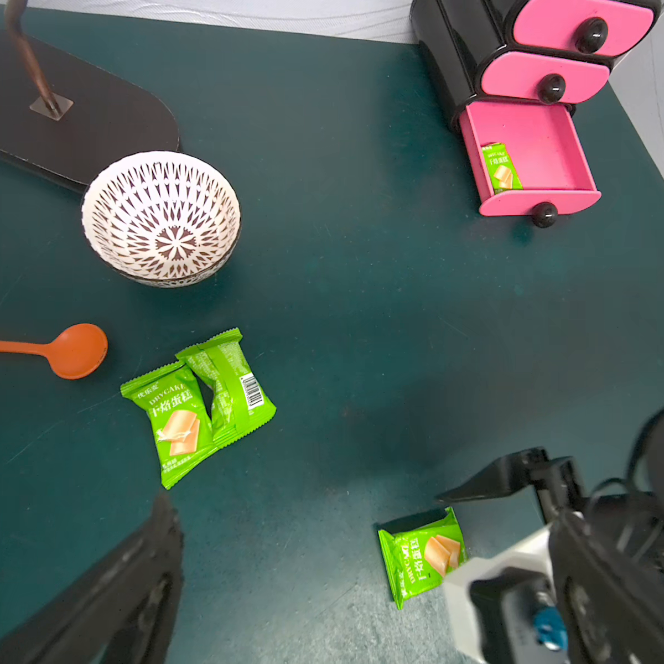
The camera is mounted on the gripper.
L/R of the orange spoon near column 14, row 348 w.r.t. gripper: left
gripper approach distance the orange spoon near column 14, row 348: 180 millimetres
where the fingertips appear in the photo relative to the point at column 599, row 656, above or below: above
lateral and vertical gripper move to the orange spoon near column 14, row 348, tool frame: 267 millimetres left, 56 millimetres down
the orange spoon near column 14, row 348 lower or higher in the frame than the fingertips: higher
